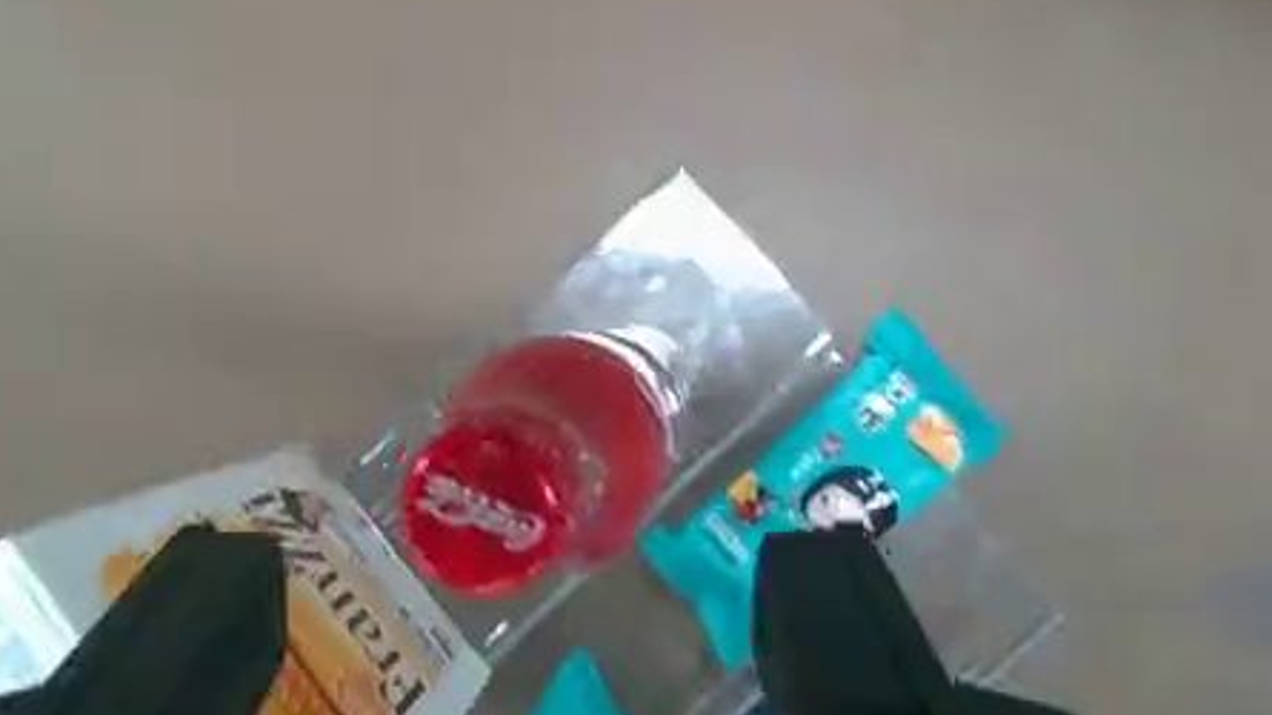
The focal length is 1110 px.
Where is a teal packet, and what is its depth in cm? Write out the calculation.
Location: (896, 430)
Edges: (687, 599), (952, 373)
Size in pixels = √((952 − 687)² + (599 − 373)²) = 348 px
Physical size ≈ 11.9 cm
Distance from the camera = focal length × physical size / size in pixels = 1110 × 11.9 / 348 = 38.0 cm
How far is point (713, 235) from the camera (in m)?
0.358
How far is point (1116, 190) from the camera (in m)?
0.492
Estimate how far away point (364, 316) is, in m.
0.519
